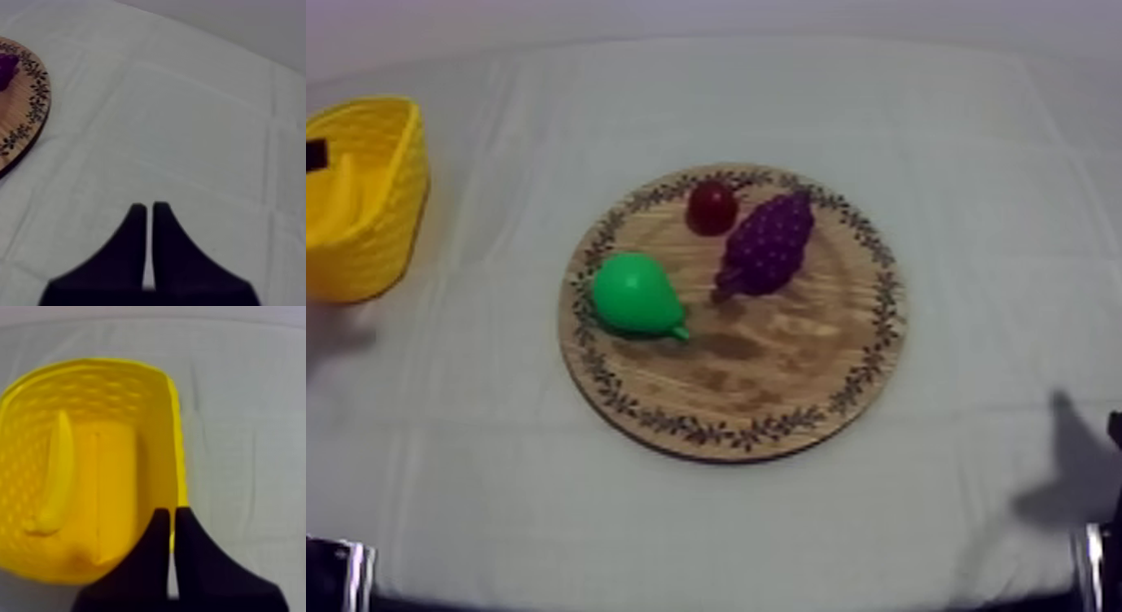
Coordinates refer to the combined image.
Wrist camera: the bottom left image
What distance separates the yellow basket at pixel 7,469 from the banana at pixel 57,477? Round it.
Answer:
The distance is about 7 centimeters.
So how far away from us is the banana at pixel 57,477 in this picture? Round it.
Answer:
Roughly 38 centimeters from the viewpoint.
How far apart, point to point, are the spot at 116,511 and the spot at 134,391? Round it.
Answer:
14 centimeters or so.
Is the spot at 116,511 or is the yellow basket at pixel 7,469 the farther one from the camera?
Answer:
I think the spot at 116,511.
